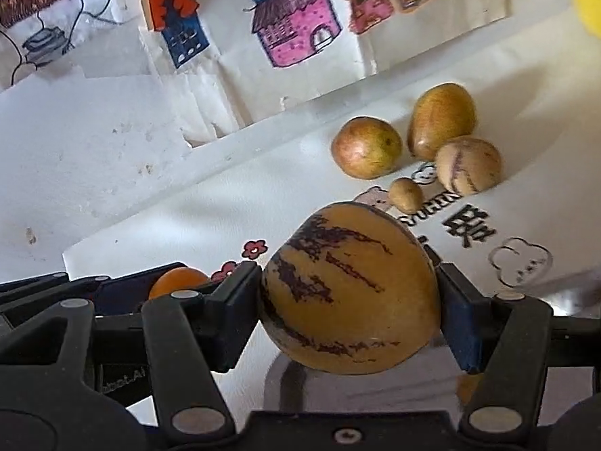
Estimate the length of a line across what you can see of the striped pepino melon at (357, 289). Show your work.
True size ≈ 4.4 cm
Edges: (280, 349), (418, 243)
Size in pixels = √((418 - 280)² + (349 - 243)²) = 174 px
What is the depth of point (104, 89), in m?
0.416
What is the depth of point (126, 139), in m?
0.446
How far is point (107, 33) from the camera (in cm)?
39.4
